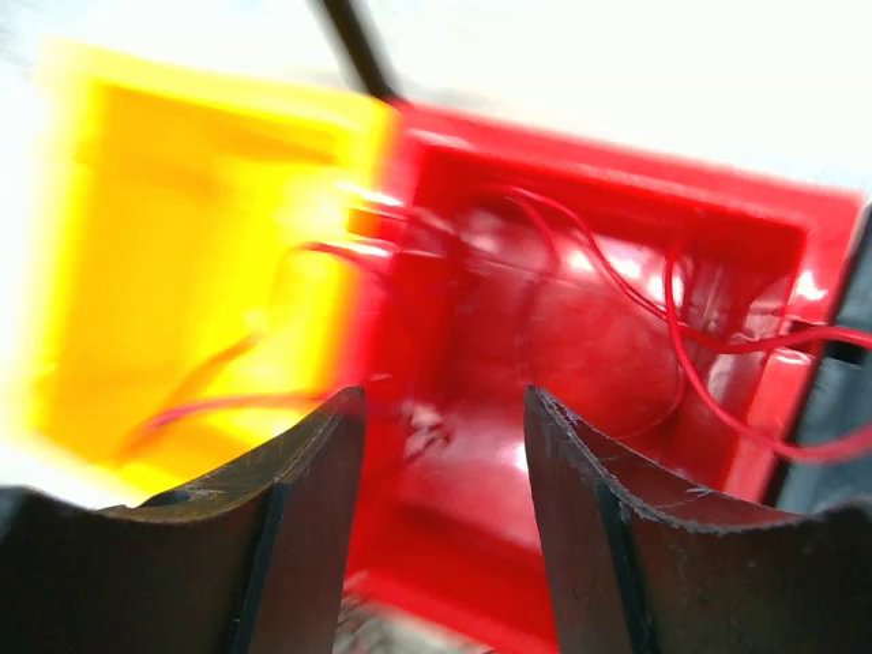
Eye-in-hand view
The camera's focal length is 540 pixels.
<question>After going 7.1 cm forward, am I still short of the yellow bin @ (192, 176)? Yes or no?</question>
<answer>yes</answer>
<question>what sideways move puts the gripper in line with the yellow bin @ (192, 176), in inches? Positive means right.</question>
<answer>-4.3</answer>
